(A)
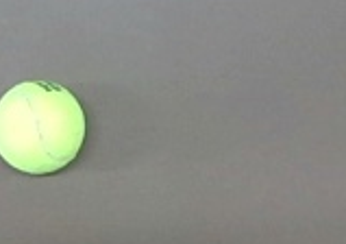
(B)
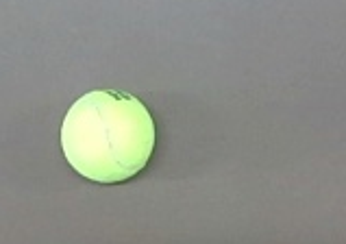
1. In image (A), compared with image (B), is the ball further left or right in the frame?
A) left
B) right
A
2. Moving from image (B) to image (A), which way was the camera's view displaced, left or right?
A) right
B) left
A
